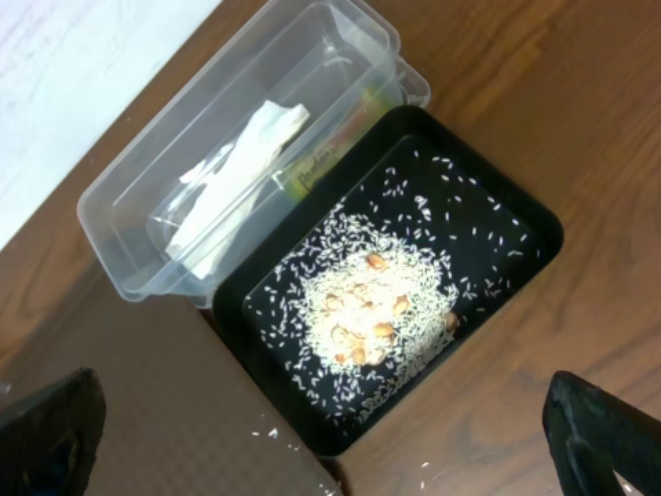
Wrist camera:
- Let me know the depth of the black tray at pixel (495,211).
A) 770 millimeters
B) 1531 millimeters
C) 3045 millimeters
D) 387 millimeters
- D
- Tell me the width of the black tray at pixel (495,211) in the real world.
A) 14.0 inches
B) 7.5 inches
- B
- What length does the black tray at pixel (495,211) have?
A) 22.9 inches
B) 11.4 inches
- B
